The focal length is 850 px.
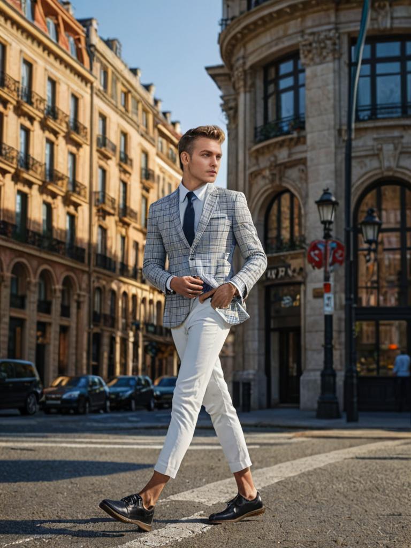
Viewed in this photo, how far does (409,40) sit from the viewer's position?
26.2m

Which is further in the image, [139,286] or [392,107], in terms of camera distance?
[139,286]

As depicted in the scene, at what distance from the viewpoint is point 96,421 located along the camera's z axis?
19953 mm

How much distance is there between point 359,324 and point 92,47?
3027 centimetres

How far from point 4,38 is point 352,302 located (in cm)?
2543

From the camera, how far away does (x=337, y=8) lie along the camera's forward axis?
26.2m

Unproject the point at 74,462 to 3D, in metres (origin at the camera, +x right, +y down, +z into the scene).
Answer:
(-1.25, 1.80, 8.07)

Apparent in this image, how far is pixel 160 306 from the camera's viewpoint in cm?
6494

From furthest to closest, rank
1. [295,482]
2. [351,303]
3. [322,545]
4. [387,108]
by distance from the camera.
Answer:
[387,108] > [351,303] > [295,482] > [322,545]

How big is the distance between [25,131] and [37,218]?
413 cm

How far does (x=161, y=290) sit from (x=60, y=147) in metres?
40.3

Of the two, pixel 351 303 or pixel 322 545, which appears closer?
pixel 322 545

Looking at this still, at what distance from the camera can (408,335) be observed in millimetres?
24562

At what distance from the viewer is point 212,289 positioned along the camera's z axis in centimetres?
454

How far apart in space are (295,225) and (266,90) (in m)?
4.97

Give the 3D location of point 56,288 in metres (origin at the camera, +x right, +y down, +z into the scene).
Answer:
(-7.41, 0.70, 42.06)

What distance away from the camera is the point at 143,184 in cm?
5800

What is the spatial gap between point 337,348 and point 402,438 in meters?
12.0

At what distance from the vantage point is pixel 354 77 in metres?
20.1

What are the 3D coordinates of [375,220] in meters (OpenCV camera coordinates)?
(4.03, -1.28, 20.09)

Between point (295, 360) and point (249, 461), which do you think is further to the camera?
point (295, 360)

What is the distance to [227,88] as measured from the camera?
32.9 meters

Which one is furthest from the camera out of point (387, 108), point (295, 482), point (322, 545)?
point (387, 108)
